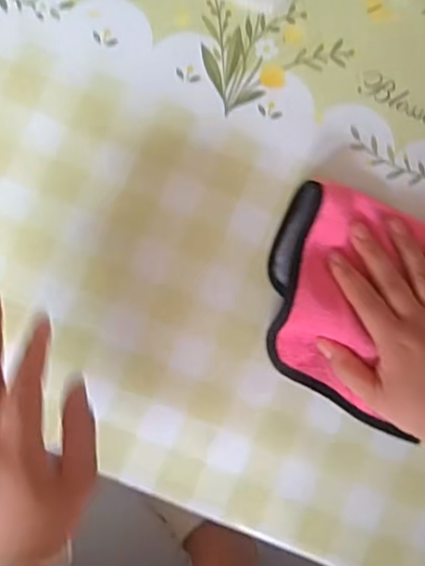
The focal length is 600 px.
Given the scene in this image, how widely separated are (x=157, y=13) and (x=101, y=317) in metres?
0.24

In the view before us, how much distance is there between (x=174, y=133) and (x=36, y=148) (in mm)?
108

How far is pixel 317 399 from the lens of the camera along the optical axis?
19.38 inches

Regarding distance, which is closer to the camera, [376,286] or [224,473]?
[376,286]

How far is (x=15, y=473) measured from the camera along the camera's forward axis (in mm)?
378

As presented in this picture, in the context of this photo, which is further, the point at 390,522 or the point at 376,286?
the point at 390,522

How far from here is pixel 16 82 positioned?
0.46m

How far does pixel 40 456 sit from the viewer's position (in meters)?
0.38

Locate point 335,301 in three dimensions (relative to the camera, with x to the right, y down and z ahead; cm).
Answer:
(9.3, 1.3, 45.7)

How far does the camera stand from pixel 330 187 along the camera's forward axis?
0.45 m

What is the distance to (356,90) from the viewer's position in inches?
18.17

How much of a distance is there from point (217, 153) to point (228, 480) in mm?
257

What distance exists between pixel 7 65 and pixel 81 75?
0.06 m

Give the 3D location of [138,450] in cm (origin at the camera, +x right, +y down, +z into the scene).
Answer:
(-5.5, 12.4, 50.7)

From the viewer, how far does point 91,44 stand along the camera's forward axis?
458 millimetres

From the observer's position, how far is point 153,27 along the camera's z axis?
1.488ft

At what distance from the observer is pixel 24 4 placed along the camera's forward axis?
454 mm

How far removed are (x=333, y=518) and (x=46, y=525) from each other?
0.23m

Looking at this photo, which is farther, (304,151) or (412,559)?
(412,559)

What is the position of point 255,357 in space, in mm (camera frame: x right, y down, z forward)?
(34, 55, 492)

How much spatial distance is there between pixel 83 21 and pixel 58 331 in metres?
0.24
